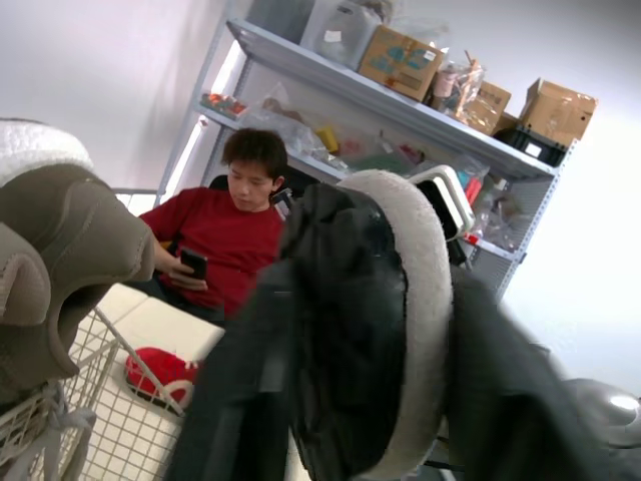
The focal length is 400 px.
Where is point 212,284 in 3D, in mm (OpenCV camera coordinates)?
(-321, 120, 1107)

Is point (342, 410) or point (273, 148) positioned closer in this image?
point (342, 410)

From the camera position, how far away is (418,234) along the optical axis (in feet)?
0.25

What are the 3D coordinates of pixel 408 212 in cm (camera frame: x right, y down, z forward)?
(1.6, -0.6, 8.0)

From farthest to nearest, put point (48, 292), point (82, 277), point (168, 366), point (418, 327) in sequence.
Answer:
point (168, 366) > point (82, 277) > point (48, 292) > point (418, 327)

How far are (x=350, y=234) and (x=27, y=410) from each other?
0.711 feet

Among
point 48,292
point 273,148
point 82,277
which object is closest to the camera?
point 48,292

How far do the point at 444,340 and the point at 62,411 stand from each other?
0.23 meters

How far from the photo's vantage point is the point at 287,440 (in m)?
0.07

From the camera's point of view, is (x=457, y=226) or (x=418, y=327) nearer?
(x=418, y=327)

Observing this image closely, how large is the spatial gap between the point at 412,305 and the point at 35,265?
12.3cm

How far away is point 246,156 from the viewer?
3.937 ft

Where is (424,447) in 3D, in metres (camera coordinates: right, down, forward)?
(0.019, 0.040, 0.076)

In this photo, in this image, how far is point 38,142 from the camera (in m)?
0.20

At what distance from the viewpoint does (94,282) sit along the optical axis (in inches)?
7.73

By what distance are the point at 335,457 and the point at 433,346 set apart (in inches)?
1.32

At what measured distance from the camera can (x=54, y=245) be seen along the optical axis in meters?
0.19

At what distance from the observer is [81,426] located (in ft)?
0.74

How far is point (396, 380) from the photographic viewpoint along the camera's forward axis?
2.97 inches

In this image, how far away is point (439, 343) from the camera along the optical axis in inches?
2.87

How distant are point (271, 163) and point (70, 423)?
1.06m

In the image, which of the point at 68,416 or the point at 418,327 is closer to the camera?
the point at 418,327

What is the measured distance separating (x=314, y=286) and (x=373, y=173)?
0.098 ft
